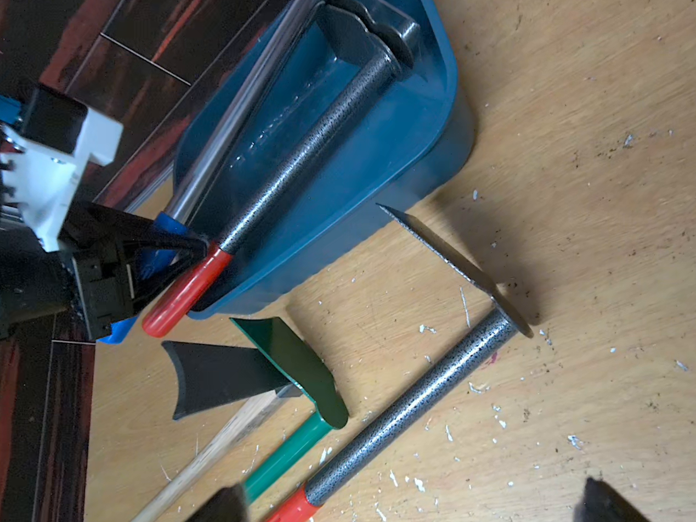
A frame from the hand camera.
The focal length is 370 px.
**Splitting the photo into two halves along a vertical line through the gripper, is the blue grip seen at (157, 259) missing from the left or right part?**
Right.

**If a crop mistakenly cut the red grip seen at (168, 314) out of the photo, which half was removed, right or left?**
Left.

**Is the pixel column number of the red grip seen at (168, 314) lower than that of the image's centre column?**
Yes.

